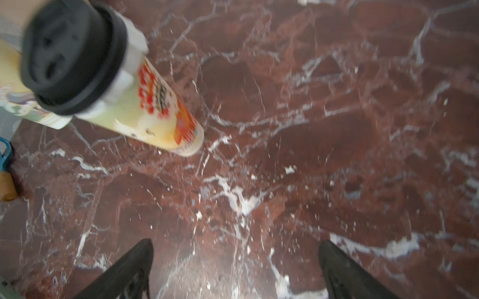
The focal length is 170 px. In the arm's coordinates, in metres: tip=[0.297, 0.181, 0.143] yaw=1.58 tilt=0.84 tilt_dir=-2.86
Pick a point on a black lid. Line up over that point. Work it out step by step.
Black lid: at (75, 37)
Where the gripper would land: (264, 228)
Gap right in the image ≈ -0.101 m
Gap up in the image ≈ 0.124 m
Image right, in the arm's axes = (cos(yaw), sin(yaw)) = (cos(1.58), sin(1.58)) = (-0.009, 1.000)
Image up, in the arm's axes = (-sin(yaw), cos(yaw)) = (-1.000, -0.009)
Move = gap right × image right + gap up × image up = -0.101 × (-0.009, 1.000) + 0.124 × (-1.000, -0.009) = (-0.123, -0.102) m
Target = tip + move = (0.297, 0.181) + (-0.123, -0.102) = (0.174, 0.079) m
Distance to move = √((-0.123)² + (-0.102)²) = 0.160 m
Lined up already (within 0.02 m)? 0.160 ≥ 0.02, so no
